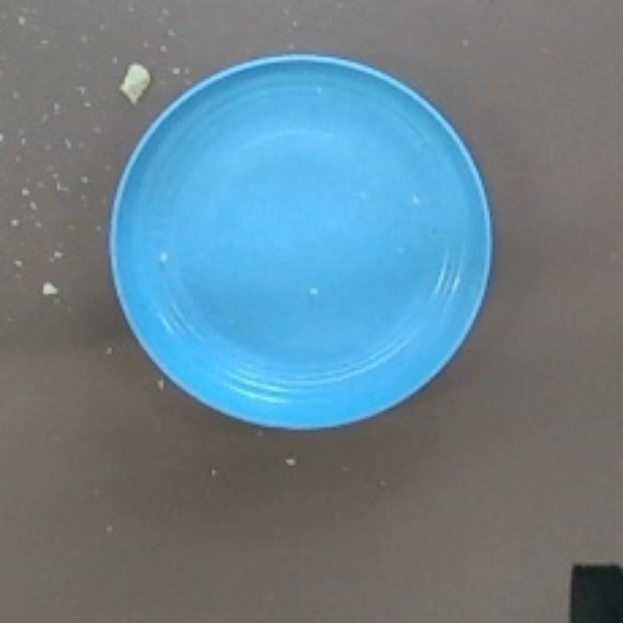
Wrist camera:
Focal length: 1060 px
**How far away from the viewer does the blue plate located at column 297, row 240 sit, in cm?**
56.8 centimeters

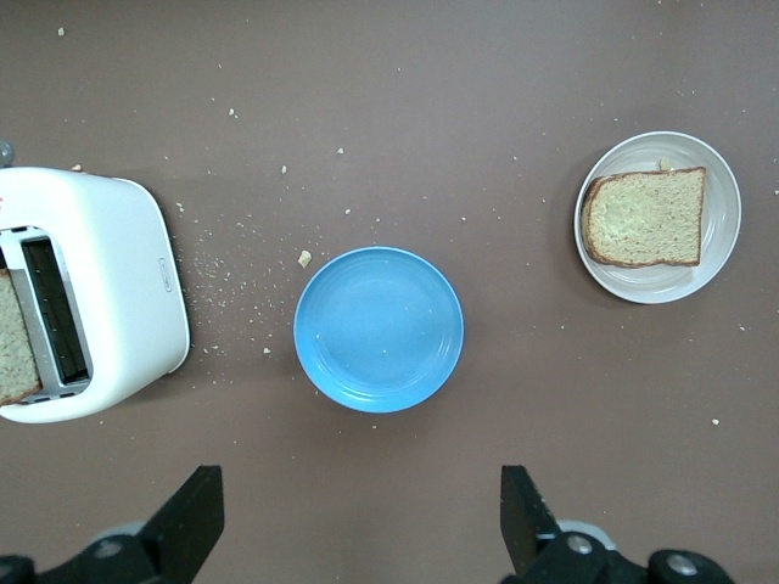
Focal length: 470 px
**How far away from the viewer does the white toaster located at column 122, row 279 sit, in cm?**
42.9 centimeters

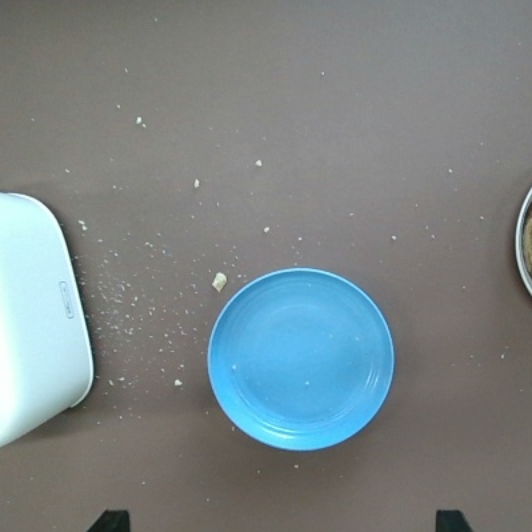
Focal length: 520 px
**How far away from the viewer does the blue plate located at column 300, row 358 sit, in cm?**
56.9 centimeters

